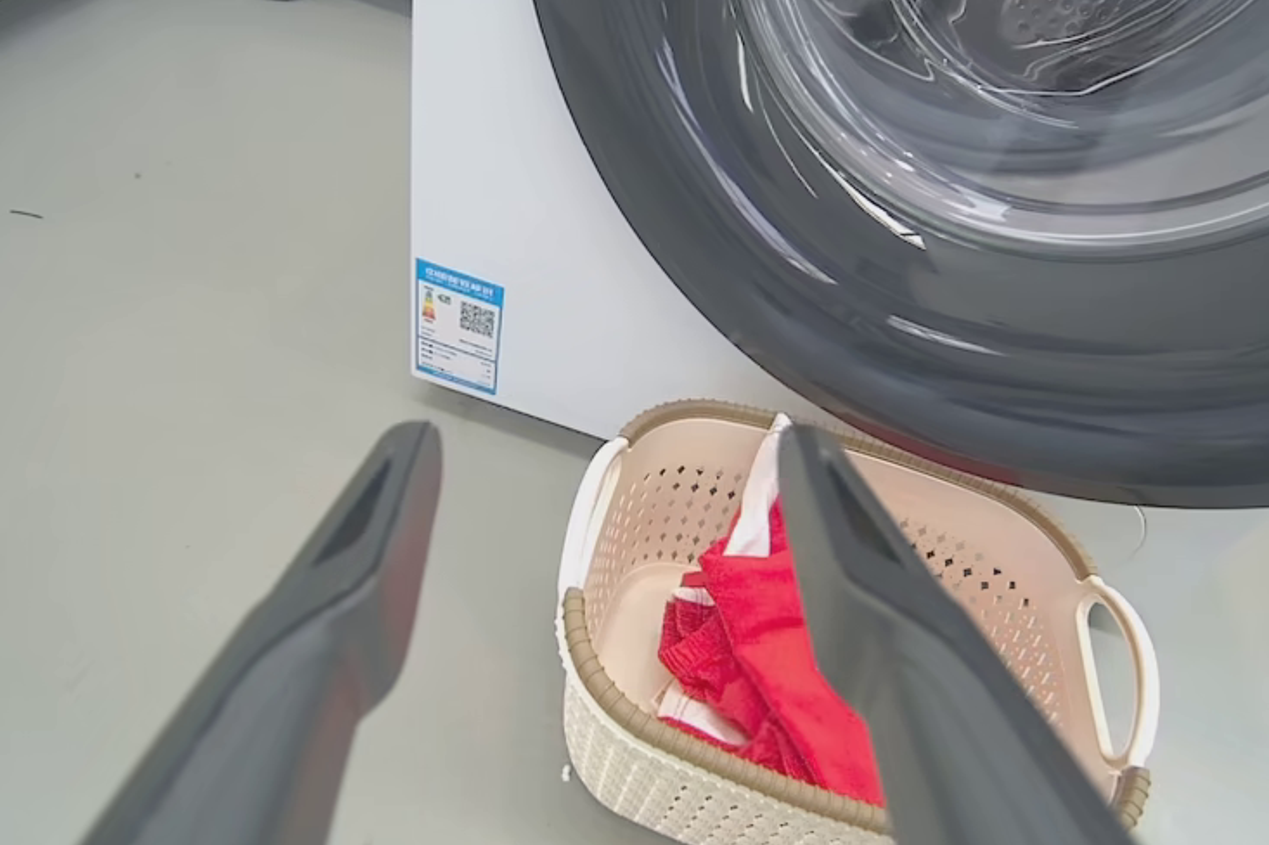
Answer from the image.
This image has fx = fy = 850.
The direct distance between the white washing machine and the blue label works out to 6.6 inches.
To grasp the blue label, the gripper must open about 2.5 inches.
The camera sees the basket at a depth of 13.9 inches.
